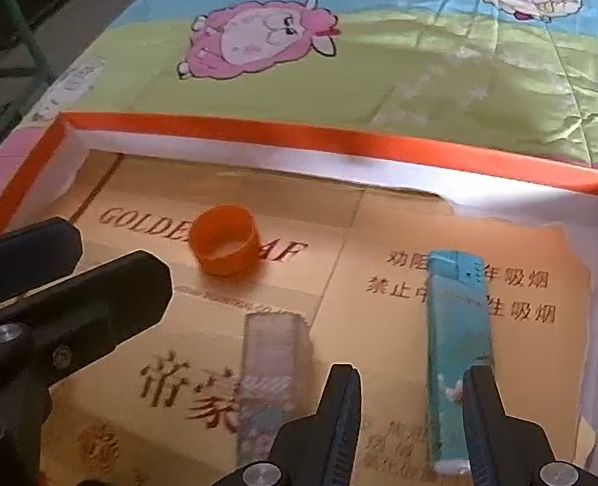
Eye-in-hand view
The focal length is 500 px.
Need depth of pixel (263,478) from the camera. Around 0.079 m
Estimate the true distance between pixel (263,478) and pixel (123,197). Around 0.206 m
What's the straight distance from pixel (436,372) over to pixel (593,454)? Around 0.061 m
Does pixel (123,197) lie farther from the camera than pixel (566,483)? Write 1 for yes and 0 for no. 1
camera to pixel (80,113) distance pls Around 0.262 m
